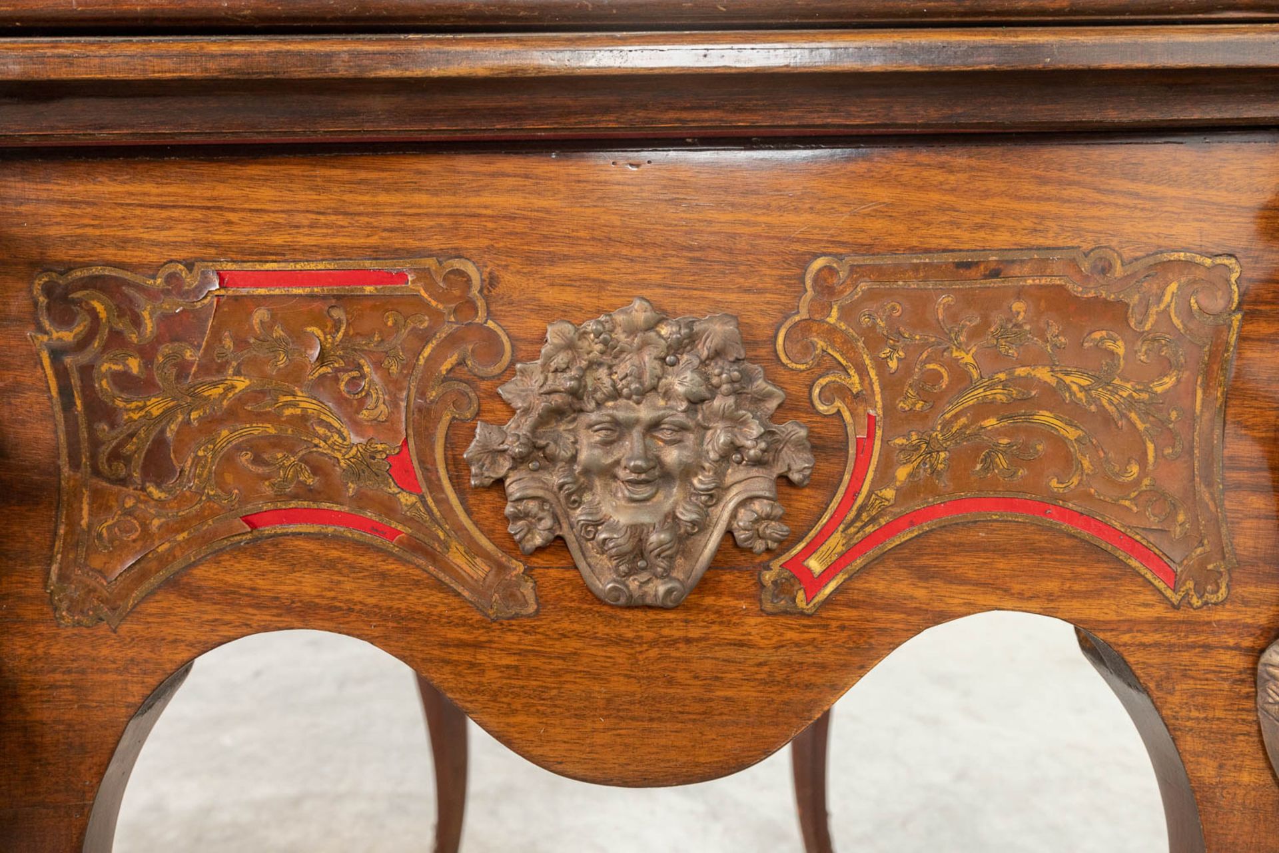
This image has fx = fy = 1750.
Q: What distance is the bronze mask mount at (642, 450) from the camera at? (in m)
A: approximately 0.513m
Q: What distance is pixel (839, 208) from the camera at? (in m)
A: approximately 0.517m
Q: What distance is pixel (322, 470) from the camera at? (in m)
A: approximately 0.526m
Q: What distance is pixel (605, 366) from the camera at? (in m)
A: approximately 0.517m
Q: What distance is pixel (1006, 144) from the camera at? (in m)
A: approximately 0.515m
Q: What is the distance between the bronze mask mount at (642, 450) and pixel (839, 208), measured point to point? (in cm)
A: approximately 9.2cm
